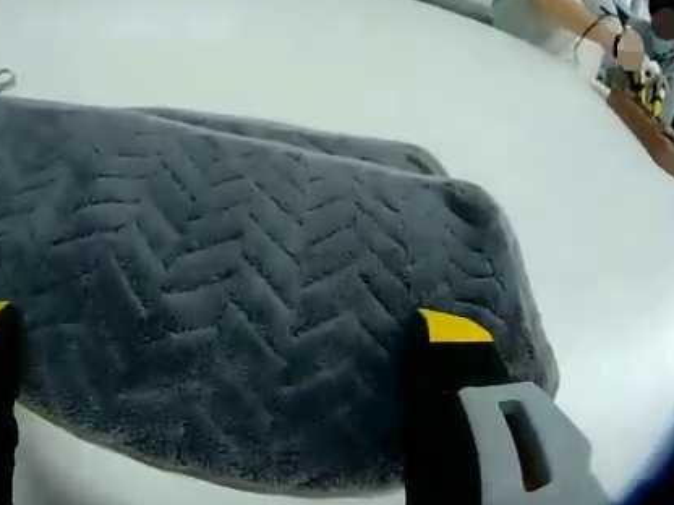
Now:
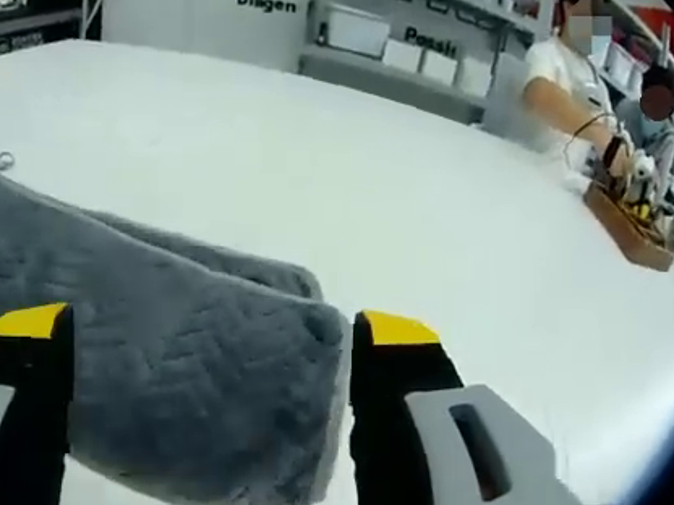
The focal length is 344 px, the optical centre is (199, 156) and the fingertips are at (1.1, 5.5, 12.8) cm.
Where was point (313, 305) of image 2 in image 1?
[447, 183]
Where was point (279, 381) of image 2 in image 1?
[452, 285]
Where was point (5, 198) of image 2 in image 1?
[11, 116]
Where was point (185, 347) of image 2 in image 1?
[325, 260]
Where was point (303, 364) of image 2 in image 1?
[470, 257]
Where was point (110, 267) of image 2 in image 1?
[180, 168]
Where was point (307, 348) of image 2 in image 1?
[465, 236]
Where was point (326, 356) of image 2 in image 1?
[489, 241]
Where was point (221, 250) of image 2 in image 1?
[306, 131]
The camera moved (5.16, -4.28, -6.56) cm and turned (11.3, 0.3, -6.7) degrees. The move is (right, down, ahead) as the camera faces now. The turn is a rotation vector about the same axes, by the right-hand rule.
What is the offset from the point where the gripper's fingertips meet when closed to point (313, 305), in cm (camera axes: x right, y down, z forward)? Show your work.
Match in image 1: (447, 183)
Lens distortion: too large to triangulate
Estimated depth ≈ 21.2 cm
Right of the camera ≈ 7.8 cm
Down from the camera ≈ 10.2 cm
Offset = (right, down, depth) - fingertips = (7.8, 10.2, 21.2) - (1.1, 5.5, 12.8) = (6.7, 4.7, 8.4) cm
Between the fingers? no
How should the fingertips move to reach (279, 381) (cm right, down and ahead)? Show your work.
Match in image 1: (452, 285)
Lens distortion: too large to triangulate
Estimated depth ≈ 15.9 cm
Right of the camera ≈ 4.5 cm
Down from the camera ≈ 12.6 cm
Offset = (right, down, depth) - fingertips = (4.5, 12.6, 15.9) - (1.1, 5.5, 12.8) = (3.4, 7.1, 3.1) cm
Between the fingers? no
